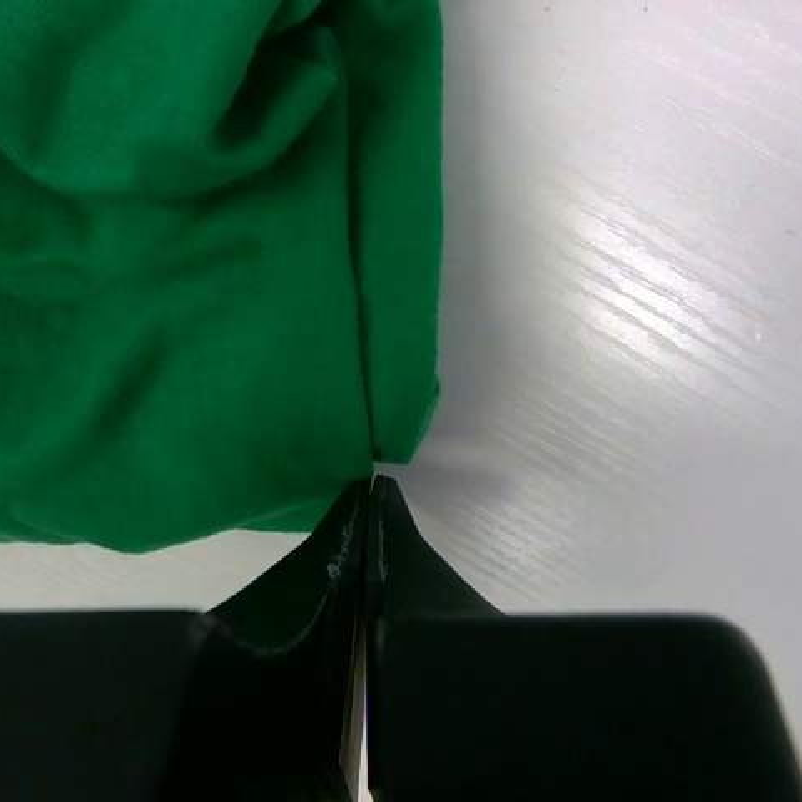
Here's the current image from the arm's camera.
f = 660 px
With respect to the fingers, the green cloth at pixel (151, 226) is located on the left.
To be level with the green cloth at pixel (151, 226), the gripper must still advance 2.5 centimetres.
